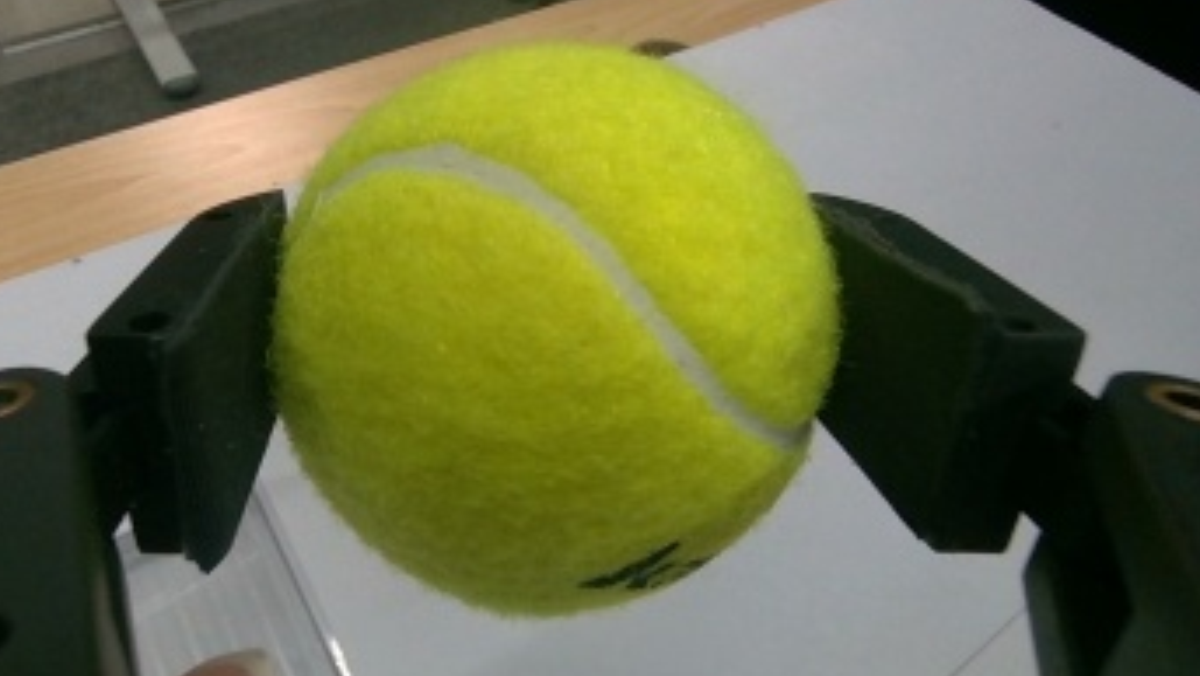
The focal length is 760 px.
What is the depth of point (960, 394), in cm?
7.8
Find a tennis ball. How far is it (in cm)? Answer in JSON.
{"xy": [558, 313], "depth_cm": 7.5}
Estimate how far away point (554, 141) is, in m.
0.08
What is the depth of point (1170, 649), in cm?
5.4
